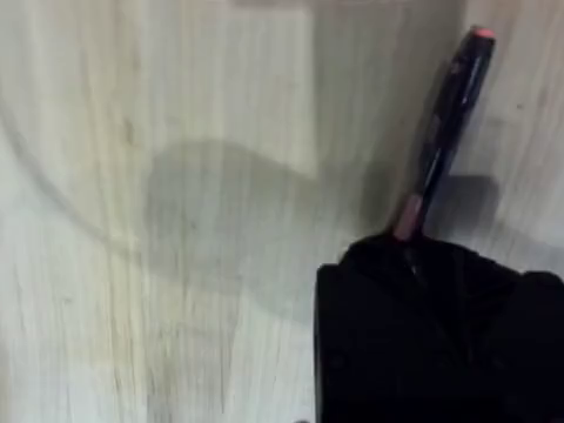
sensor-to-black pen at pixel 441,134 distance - 189 millimetres
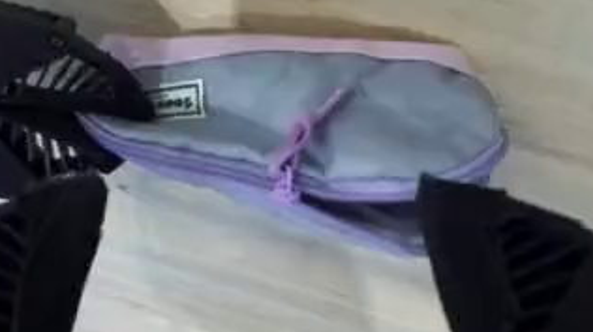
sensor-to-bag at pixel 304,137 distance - 317 millimetres
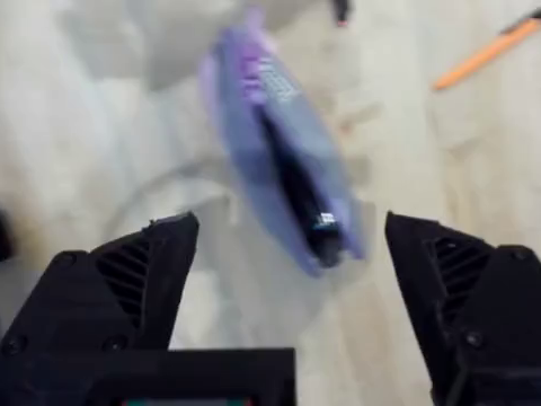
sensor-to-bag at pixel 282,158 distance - 307 millimetres
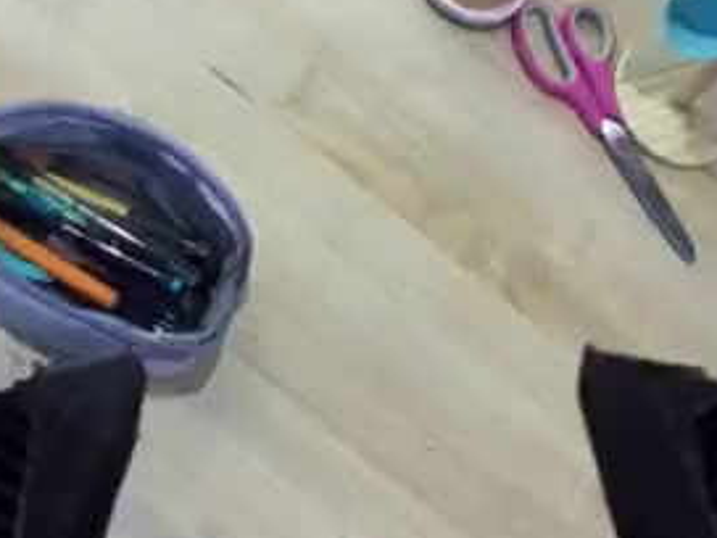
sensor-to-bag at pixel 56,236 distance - 510 millimetres
